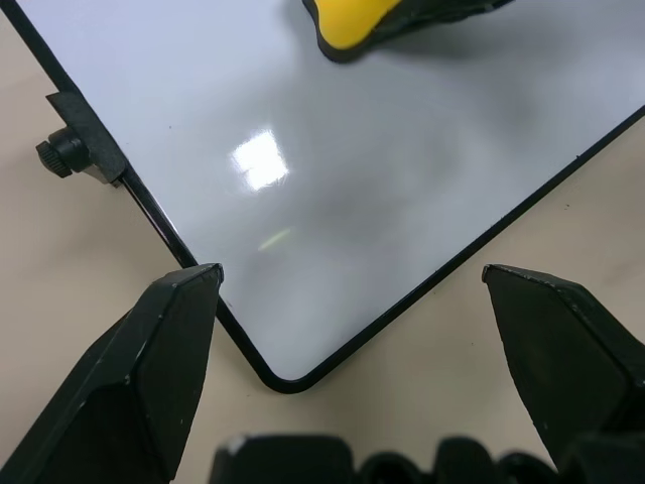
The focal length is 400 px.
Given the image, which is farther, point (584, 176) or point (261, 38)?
point (584, 176)

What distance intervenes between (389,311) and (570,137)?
0.405ft

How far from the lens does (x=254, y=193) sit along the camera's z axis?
14.3cm

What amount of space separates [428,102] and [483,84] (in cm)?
2.9

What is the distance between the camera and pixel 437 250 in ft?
0.533

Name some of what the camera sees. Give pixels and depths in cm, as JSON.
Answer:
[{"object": "eraser", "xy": [354, 19], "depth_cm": 13.9}]

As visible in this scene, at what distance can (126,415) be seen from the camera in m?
0.060

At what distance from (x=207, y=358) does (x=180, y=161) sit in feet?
0.245

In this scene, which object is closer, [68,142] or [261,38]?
[68,142]

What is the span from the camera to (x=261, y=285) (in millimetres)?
142

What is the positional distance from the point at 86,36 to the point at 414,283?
0.146 m

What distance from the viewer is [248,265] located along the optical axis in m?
0.141

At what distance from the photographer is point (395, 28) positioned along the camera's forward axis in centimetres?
14.0

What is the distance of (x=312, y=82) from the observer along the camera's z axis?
0.152 metres

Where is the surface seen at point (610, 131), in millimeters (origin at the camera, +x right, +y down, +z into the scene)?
(142, -56, 192)

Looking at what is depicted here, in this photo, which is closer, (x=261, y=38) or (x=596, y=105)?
(x=261, y=38)

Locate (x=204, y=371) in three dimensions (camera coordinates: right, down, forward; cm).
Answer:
(-2.7, 2.9, 9.0)

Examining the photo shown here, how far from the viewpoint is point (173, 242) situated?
0.135m
